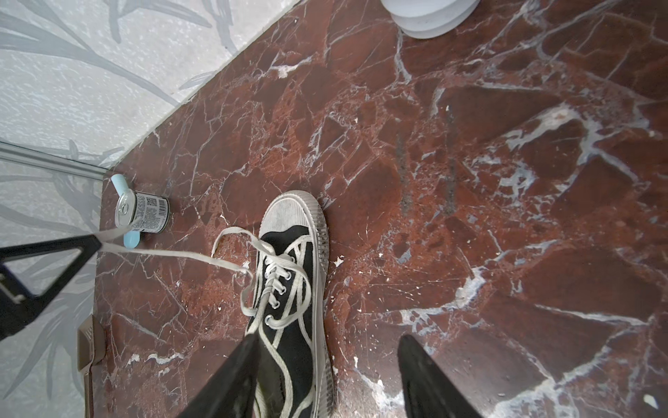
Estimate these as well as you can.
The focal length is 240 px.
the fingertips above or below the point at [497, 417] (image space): Above.
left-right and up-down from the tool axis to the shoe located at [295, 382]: 1.0 inches to the left; 5.4 inches down.
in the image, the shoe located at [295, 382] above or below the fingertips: Below.
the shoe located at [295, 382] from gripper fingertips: 6.1 inches.
